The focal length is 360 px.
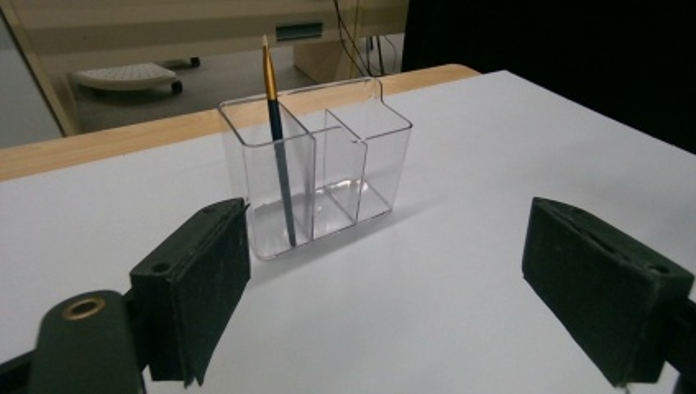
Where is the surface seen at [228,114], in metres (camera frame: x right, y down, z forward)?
(-0.080, -0.056, 0.239)

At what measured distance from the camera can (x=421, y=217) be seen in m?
0.32

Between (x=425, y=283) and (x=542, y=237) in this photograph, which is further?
(x=425, y=283)

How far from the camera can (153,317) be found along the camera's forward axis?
0.207 ft

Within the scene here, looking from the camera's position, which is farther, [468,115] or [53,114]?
[53,114]

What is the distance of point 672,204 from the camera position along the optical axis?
0.36m

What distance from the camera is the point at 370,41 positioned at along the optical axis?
5.944 feet

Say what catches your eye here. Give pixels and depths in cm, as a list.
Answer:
- paintbrush [279, 155]: 21.3 cm

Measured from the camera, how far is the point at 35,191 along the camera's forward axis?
11.79 inches

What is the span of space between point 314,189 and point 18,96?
129.3 cm

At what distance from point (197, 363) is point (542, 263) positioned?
3.25 inches

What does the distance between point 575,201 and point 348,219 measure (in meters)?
0.23

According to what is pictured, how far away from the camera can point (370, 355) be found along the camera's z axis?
0.712 feet

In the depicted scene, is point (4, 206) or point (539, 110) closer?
point (4, 206)

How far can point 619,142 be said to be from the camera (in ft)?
1.50

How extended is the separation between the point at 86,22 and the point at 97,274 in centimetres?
120.3

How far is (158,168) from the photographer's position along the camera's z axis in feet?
1.11

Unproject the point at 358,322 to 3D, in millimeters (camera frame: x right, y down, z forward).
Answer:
(7, 82, 233)
